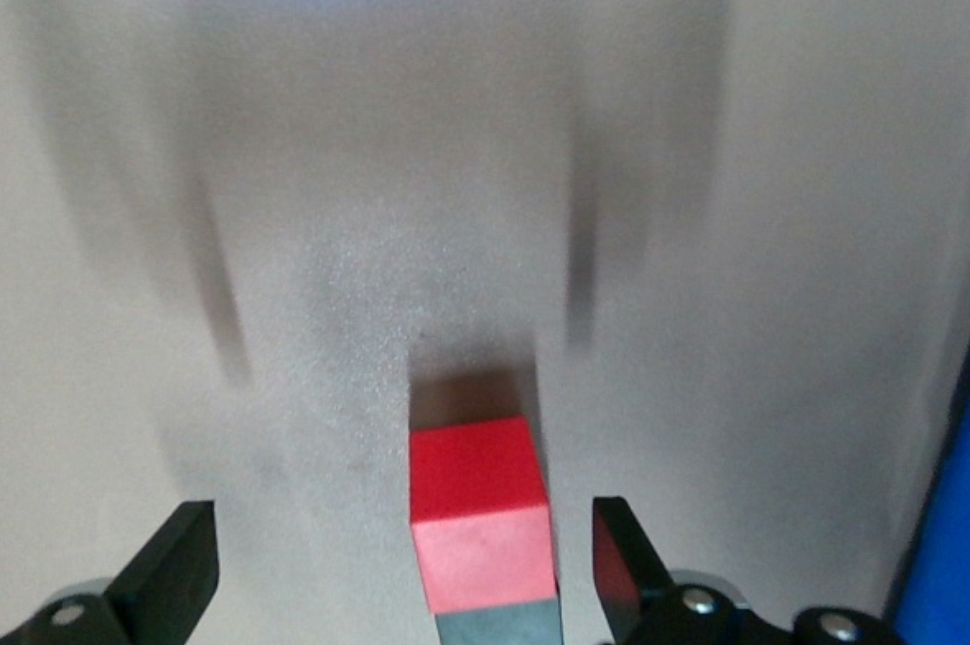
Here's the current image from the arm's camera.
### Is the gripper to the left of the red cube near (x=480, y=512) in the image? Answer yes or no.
Yes

